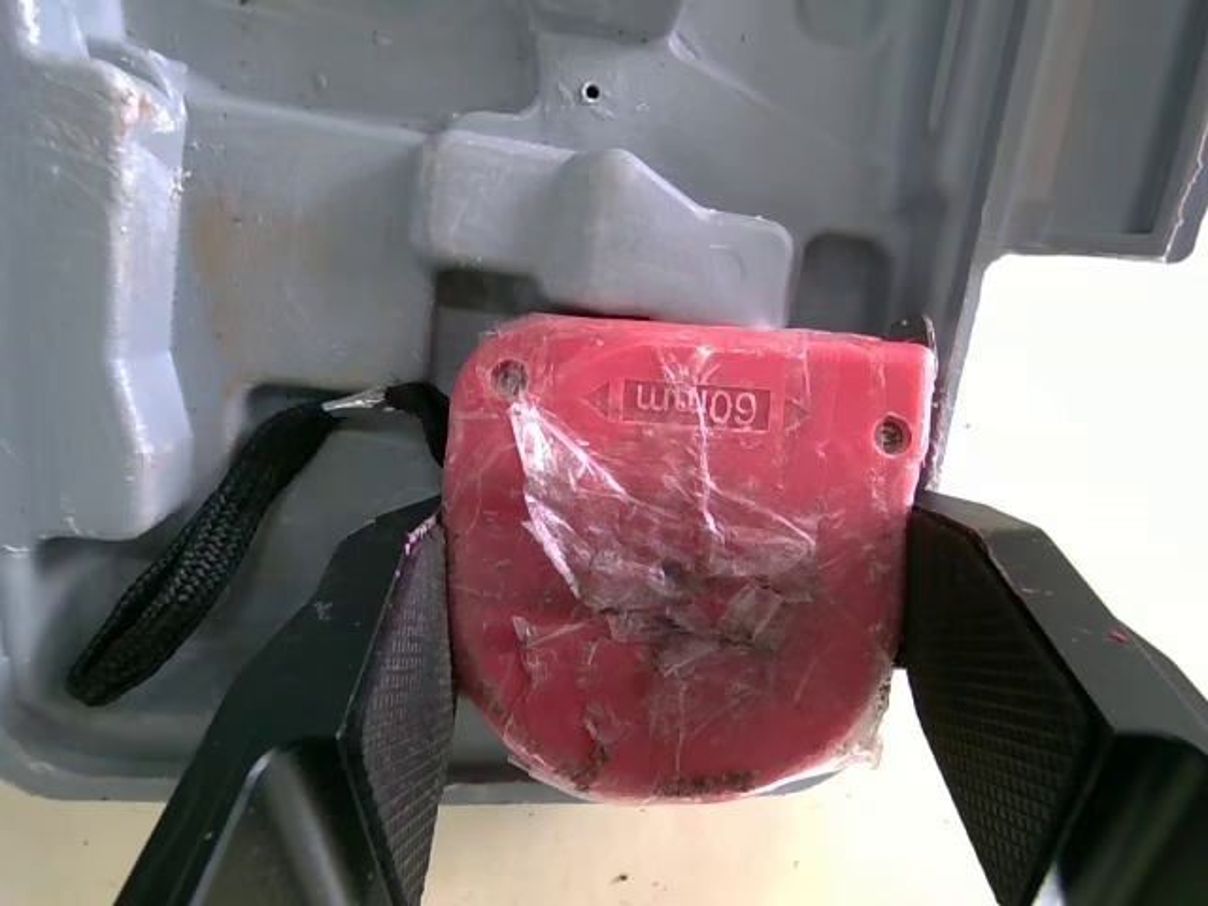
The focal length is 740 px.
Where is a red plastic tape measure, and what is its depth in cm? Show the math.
Position in the image: (676, 501)
Edges: (668, 797), (694, 328)
Apparent span = √((694 - 668)² + (797 - 328)²) = 470 px
True span ≈ 5.4 cm
Depth = focal length · true span / apparent span = 740 · 5.4 / 470 = 8.5 cm
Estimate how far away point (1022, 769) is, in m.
0.065
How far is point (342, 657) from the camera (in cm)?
6.2
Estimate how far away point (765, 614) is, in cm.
8.5
